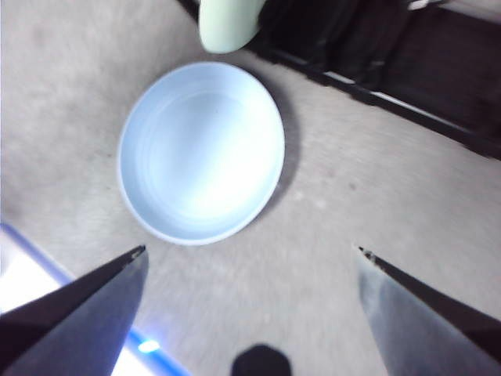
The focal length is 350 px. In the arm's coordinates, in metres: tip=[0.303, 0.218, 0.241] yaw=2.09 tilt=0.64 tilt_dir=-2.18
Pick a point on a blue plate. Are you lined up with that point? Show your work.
Blue plate: at (202, 153)
Spot straight below the gripper: (326, 258)
Gap right in the image ~ -0.137 m
Gap up in the image ~ 0.117 m
Image right, in the arm's axes = (cos(yaw), sin(yaw)) = (cos(2.09), sin(2.09)) = (-0.496, 0.868)
Image up, in the arm's axes = (-sin(yaw), cos(yaw)) = (-0.868, -0.496)
Move = gap right * image right + gap up * image up = -0.137 * (-0.496, 0.868) + 0.117 * (-0.868, -0.496) = (-0.034, -0.177) m
New position = tip + move = (0.303, 0.218) + (-0.034, -0.177) = (0.269, 0.041) m
Distance to move = sqrt((-0.034)**2 + (-0.177)**2) = 0.180 m
Lined up (within 0.02 m)? 0.180 >= 0.02, so no
